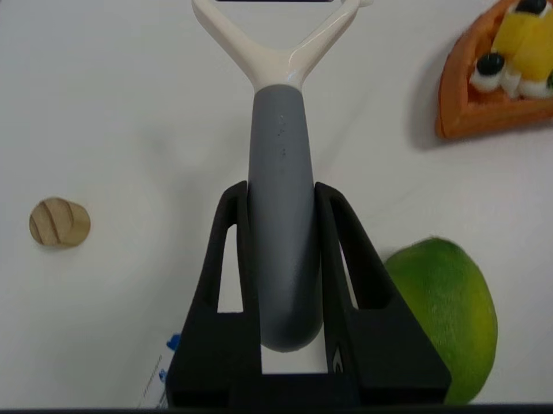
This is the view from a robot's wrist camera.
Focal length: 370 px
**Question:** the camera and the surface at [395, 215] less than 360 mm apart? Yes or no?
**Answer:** Yes.

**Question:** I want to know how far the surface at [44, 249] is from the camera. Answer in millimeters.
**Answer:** 253 mm.

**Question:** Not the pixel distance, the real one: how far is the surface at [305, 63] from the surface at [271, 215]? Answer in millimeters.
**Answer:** 64 mm.

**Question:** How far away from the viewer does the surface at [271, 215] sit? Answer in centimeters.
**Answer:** 11.3 cm.

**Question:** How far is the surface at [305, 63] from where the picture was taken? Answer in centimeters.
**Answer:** 14.1 cm.

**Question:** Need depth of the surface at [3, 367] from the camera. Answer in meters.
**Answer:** 0.239 m.

